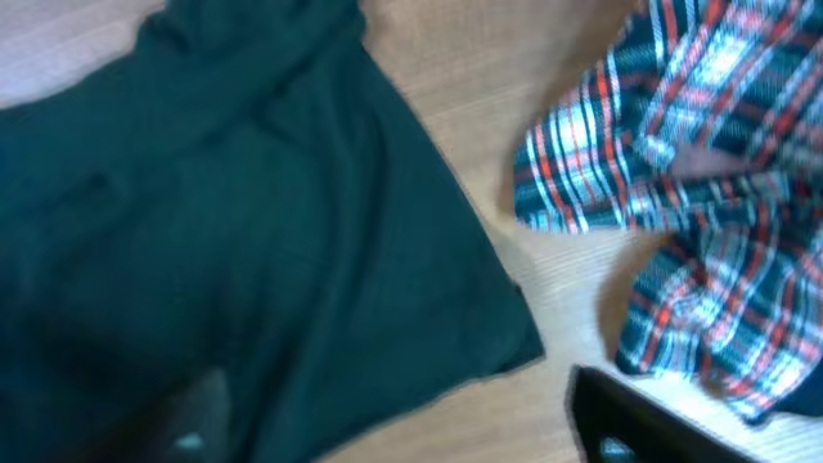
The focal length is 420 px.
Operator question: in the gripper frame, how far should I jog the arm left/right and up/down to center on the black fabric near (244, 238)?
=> Left: 4.3 in, then down: 1.9 in
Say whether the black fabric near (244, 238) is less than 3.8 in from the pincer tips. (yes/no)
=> No
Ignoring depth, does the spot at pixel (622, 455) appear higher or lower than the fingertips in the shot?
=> Lower
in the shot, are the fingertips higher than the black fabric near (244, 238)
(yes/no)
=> No
